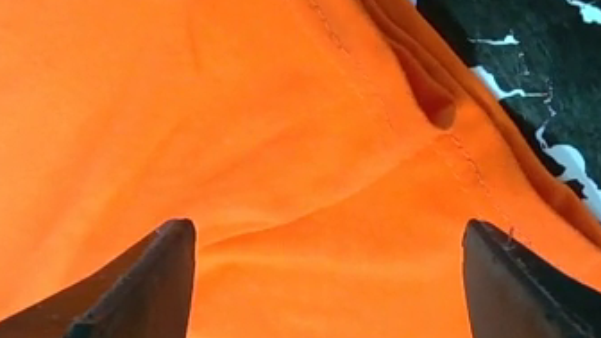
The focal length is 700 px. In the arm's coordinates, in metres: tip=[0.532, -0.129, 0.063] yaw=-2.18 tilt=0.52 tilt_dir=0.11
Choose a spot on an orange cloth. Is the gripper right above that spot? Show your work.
Orange cloth: pixel (181, 45)
Spot straight below the gripper: (384, 144)
Error right in the image ≈ -0.061 m
Error up in the image ≈ 0.019 m
Image right, in the arm's axes = (cos(yaw), sin(yaw)) = (cos(-2.18), sin(-2.18)) = (-0.572, -0.820)
Image up, in the arm's axes = (-sin(yaw), cos(yaw)) = (0.820, -0.572)
Move = error right × image right + error up × image up = -0.061 × (-0.572, -0.820) + 0.019 × (0.820, -0.572) = (0.050, 0.039) m
Target = tip + move = (0.532, -0.129) + (0.050, 0.039) = (0.582, -0.090) m
Distance to move = √(0.050² + 0.039²) = 0.063 m
Lined up (within 0.02 m)? 0.063 ≥ 0.02, so no
